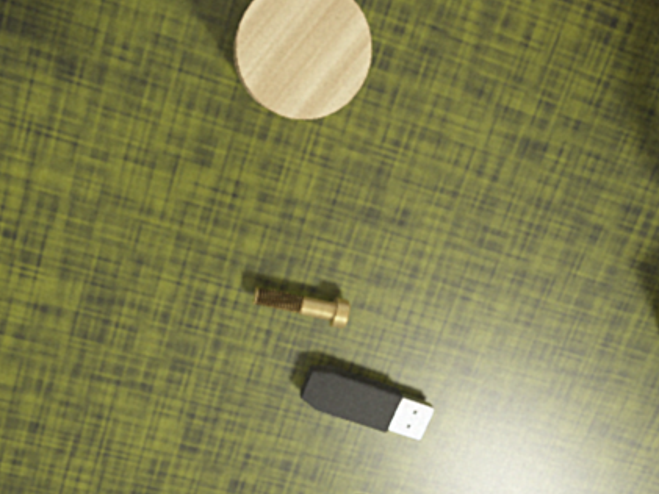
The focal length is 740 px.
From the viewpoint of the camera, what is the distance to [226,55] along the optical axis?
0.213 metres

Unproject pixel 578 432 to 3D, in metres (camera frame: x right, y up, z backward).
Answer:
(0.087, -0.065, -0.258)

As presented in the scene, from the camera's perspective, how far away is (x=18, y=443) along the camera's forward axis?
22.9 centimetres

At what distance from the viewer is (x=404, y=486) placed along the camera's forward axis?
253 millimetres

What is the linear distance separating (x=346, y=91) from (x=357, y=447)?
12.1 cm

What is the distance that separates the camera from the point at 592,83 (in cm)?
23.1

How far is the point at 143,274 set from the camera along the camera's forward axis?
0.223 metres

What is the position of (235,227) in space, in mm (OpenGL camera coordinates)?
(-29, 6, -224)

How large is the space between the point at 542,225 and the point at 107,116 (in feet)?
0.452

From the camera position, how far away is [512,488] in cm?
26.0

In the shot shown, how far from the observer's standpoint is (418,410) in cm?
24.0

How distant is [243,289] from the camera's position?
9.01 inches

